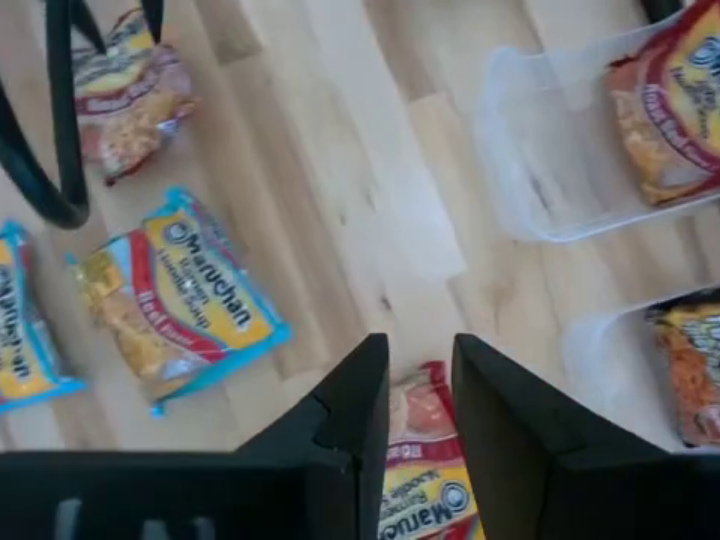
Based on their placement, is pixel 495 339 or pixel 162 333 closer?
pixel 162 333

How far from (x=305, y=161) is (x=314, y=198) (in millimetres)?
33

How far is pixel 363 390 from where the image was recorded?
77mm

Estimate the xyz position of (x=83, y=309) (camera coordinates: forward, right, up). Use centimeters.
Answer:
(39.4, -22.4, -3.2)

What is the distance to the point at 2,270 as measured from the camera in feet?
1.220

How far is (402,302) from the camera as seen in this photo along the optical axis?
39.5 cm

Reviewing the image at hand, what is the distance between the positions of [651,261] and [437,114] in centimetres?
22.0

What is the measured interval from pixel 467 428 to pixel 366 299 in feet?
0.976

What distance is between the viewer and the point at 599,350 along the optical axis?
1.284 feet

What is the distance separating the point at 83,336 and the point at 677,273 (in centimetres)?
49.6

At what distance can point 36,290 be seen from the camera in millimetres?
395

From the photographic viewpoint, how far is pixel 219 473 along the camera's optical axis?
3.4 centimetres

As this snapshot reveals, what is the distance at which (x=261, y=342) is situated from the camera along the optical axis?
368mm

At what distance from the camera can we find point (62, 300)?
395mm

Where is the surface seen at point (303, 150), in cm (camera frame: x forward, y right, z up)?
(40.4, -4.7, 10.0)
